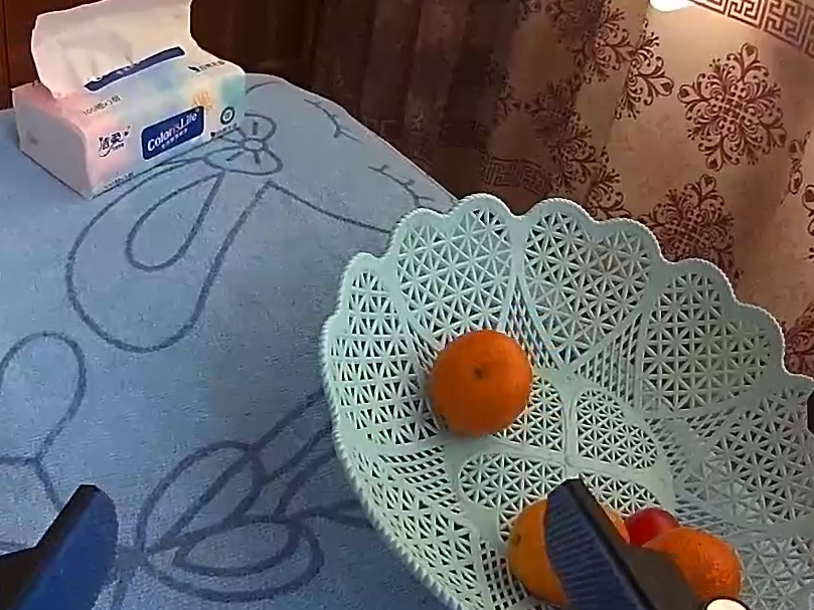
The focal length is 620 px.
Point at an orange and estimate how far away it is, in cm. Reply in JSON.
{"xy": [478, 386], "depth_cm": 22.5}
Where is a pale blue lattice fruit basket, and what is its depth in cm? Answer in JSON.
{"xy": [663, 390], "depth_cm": 26.1}
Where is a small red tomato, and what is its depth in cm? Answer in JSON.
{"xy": [646, 522], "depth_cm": 19.1}
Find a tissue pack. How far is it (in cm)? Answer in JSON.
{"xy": [126, 86], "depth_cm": 33.0}
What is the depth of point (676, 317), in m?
0.27
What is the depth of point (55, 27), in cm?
29.4
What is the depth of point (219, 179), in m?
0.36
